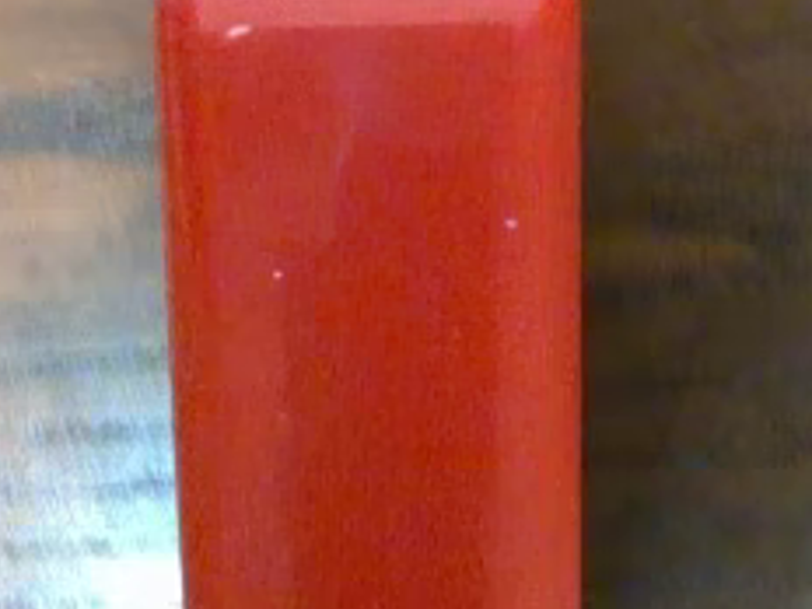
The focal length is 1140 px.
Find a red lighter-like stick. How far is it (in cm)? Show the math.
Location: (369, 57)
Edge pixels: (182, 507), (577, 493)
Apparent span = √((577 - 182)² + (507 - 493)²) = 395 px
True span ≈ 2.2 cm
Distance = focal length · true span / apparent span = 1140 · 2.2 / 395 = 6.3 cm
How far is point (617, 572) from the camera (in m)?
0.09
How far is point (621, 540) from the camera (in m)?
0.09
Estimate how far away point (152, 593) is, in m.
0.10
